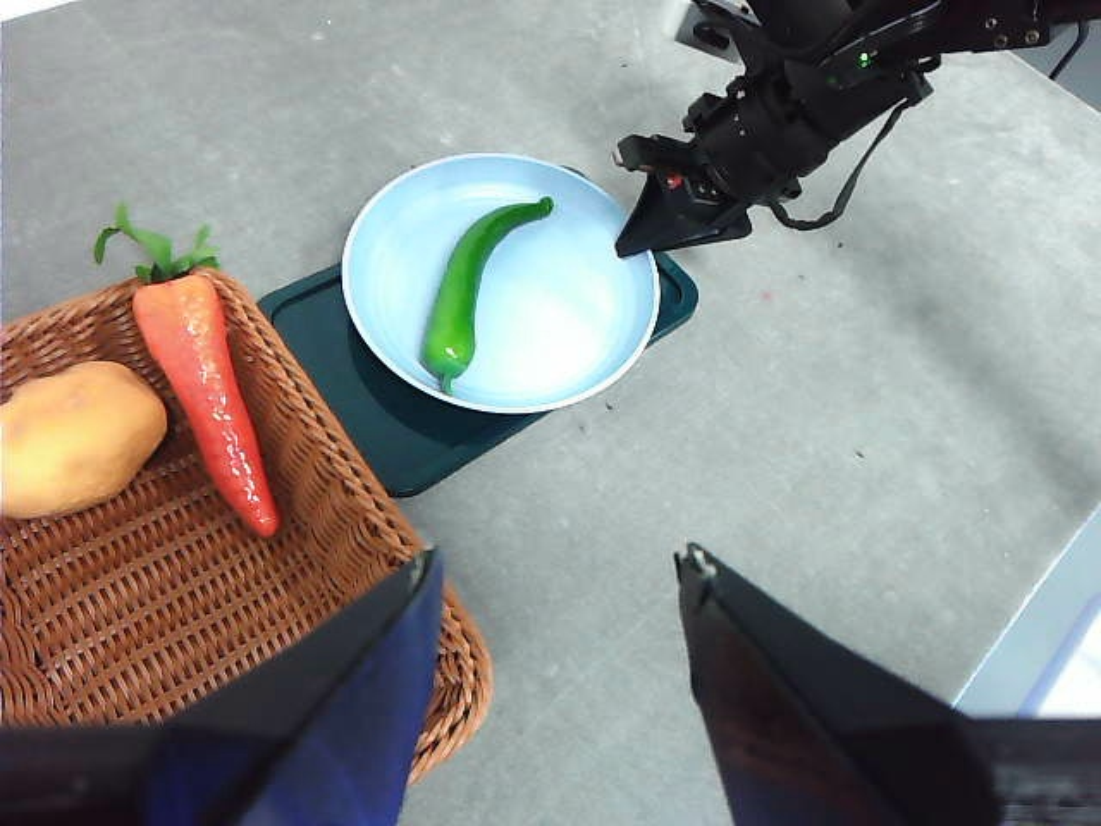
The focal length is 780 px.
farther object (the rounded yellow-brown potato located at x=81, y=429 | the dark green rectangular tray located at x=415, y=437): The dark green rectangular tray.
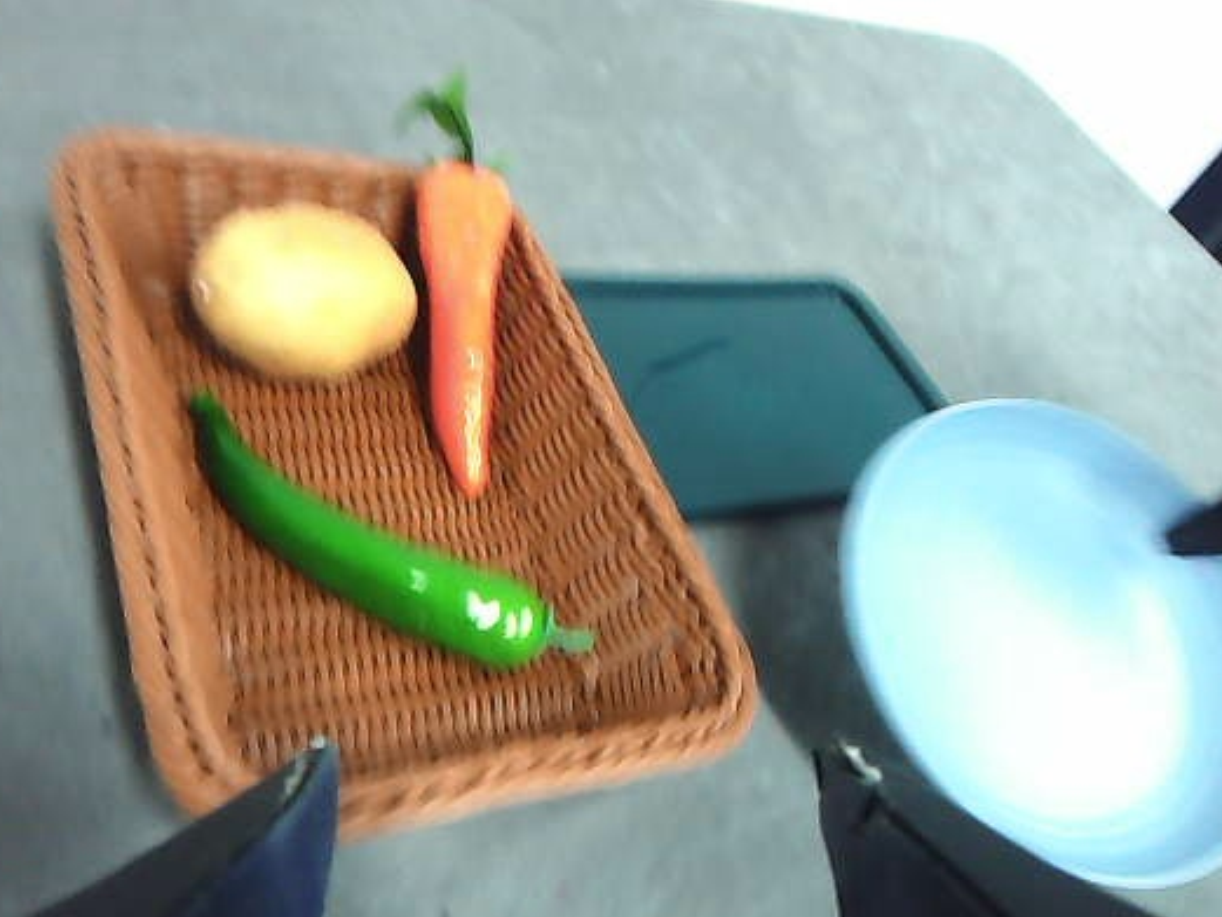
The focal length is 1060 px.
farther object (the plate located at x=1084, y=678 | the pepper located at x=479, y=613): The plate.
